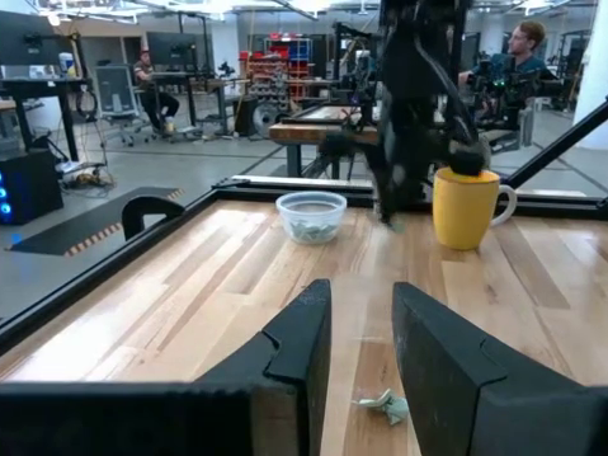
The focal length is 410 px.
Operator: left/right distance from the fingertips to the packet at (383,407)
Robot: right: 3.1 cm
Operator: Using the camera on my hand, how far up or down is the packet at (383,407) from where I point?
Robot: down: 17.6 cm
Operator: How far ahead along the tool axis is the packet at (383,407) from the TCP?
Robot: 15.1 cm
